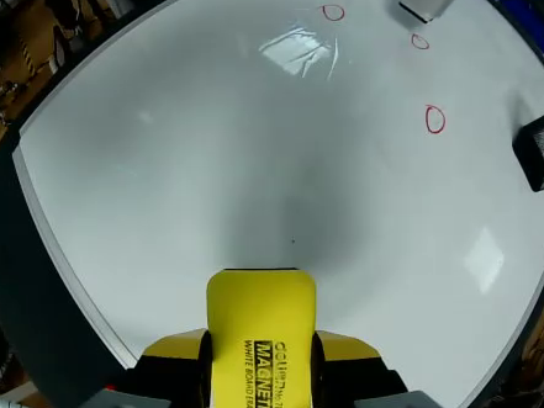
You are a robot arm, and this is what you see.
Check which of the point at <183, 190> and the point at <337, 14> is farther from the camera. point at <337, 14>
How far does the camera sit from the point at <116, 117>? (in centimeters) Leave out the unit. 19.9
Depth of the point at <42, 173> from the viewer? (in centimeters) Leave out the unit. 18.8
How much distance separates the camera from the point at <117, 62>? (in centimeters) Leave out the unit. 21.2
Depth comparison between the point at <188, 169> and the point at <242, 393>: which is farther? point at <188, 169>
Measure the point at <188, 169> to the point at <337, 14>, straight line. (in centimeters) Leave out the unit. 23.8
